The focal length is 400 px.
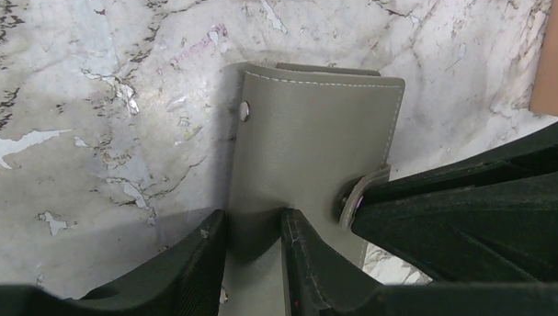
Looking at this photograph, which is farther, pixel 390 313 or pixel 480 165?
pixel 480 165

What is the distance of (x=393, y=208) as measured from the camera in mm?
149

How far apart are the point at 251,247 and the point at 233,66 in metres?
0.064

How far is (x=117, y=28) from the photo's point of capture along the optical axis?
10.9 cm

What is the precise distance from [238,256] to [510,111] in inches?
9.08

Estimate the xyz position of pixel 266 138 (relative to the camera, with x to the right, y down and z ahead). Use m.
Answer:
(-0.004, -0.006, 0.131)

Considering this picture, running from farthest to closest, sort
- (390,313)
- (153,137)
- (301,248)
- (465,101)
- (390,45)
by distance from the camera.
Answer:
(465,101) → (390,45) → (153,137) → (301,248) → (390,313)

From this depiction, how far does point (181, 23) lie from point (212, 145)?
1.63 inches

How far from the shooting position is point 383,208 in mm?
152

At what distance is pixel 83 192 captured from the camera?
0.383 ft

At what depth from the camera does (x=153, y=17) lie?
0.114m

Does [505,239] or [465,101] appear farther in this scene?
[465,101]

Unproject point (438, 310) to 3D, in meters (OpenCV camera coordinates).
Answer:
(0.013, 0.013, 0.033)

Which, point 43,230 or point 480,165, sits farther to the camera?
point 480,165

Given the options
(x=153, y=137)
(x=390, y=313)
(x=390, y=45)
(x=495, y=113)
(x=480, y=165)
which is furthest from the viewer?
(x=495, y=113)

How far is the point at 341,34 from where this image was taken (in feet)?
0.524

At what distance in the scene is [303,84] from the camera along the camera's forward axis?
0.424ft

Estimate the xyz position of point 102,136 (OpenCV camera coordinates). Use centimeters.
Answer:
(-5.1, -0.6, 11.5)

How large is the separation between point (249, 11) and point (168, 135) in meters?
0.049

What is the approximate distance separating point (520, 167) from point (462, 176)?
0.019 m

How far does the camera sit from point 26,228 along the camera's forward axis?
11.0 cm

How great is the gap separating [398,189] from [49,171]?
12.3cm

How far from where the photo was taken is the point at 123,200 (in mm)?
125
